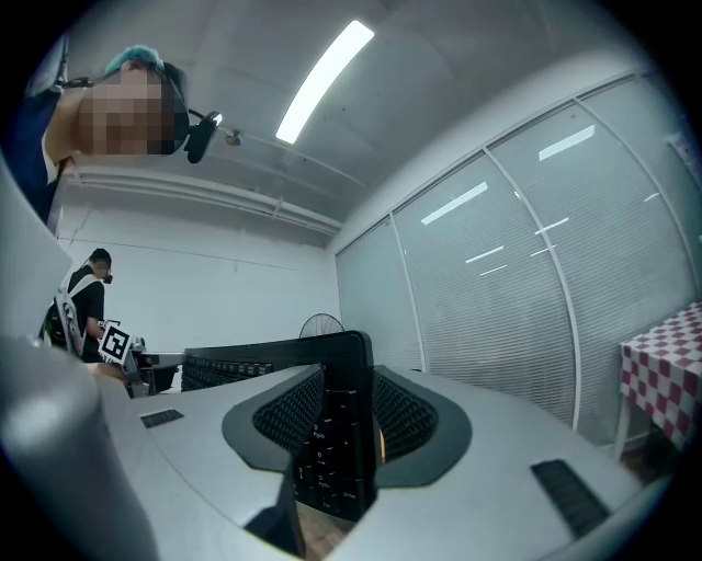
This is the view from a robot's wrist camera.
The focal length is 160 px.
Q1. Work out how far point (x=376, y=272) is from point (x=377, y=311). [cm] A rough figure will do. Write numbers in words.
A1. Forty-one centimetres.

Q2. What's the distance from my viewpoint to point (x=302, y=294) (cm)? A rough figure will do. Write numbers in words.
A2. Two hundred one centimetres.

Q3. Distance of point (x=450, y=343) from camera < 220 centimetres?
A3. Yes.

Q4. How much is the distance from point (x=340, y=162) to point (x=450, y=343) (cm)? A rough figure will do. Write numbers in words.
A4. Two hundred forty-three centimetres.

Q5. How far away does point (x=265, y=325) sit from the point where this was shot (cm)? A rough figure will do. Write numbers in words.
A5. One hundred sixty-three centimetres.

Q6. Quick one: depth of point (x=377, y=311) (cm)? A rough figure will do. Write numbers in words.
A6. One hundred sixty-three centimetres.

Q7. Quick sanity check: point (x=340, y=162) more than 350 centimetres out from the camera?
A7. No.

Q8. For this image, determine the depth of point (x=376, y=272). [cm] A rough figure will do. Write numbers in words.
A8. One hundred seventy centimetres.

